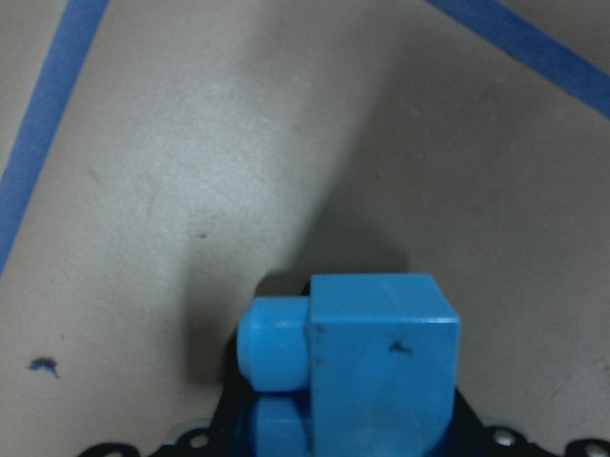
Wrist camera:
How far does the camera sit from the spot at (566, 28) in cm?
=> 12.6 centimetres
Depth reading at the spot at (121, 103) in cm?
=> 12.9 centimetres
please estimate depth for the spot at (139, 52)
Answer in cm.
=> 12.5 centimetres
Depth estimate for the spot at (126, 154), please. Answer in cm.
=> 13.3 centimetres
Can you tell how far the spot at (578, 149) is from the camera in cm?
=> 13.5 centimetres
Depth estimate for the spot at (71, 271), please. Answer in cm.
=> 14.2 centimetres
